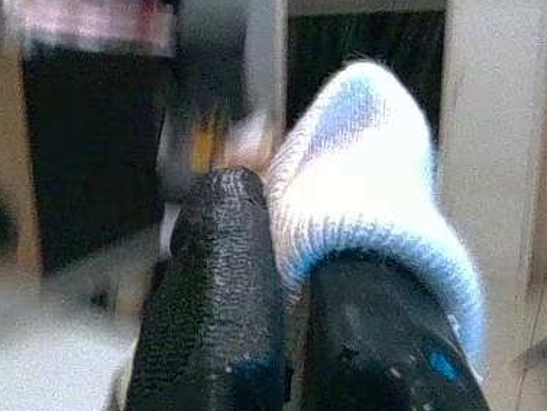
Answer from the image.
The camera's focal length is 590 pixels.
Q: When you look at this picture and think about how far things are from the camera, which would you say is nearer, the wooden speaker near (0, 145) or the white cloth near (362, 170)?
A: The white cloth is closer to the camera.
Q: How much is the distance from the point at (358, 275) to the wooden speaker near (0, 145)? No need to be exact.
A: It's about 81 cm.
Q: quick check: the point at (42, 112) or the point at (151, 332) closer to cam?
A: That would be the point at (151, 332).
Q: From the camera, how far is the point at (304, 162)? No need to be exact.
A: Estimated at 9 cm.
